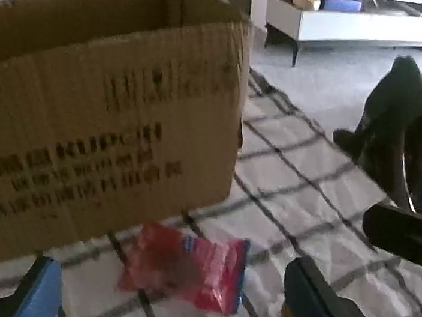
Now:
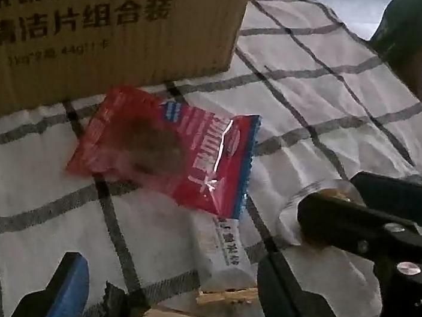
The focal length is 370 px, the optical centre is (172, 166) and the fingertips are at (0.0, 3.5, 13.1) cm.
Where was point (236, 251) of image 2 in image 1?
out of view
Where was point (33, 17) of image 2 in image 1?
[86, 183]
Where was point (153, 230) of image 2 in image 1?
out of view
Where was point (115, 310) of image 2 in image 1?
out of view
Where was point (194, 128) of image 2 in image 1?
[204, 255]
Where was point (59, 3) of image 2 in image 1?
[103, 174]
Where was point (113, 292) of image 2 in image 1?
out of view
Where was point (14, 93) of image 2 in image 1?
[73, 231]
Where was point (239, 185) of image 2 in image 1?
[237, 291]
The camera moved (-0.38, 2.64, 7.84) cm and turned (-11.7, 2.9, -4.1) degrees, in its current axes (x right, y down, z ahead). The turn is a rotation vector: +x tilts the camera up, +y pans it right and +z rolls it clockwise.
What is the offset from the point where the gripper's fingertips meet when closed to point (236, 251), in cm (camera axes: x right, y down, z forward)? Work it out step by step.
Same point in image 1: out of view, so can't triangulate
Depth: about 14.1 cm
Right of the camera: about 2.5 cm
Down from the camera: about 3.4 cm
Offset = (right, down, depth) - fingertips = (2.5, 3.4, 14.1) - (0.0, 3.5, 13.1) = (2.5, -0.1, 1.0) cm
Between the fingers? maybe
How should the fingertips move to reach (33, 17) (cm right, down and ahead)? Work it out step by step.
Same point in image 1: (86, 183)
Lens distortion: too large to triangulate
Depth: about 14.6 cm
Right of the camera: about -6.2 cm
Down from the camera: about -6.6 cm
Offset = (right, down, depth) - fingertips = (-6.2, -6.6, 14.6) - (0.0, 3.5, 13.1) = (-6.2, -10.1, 1.5) cm
Between the fingers? no
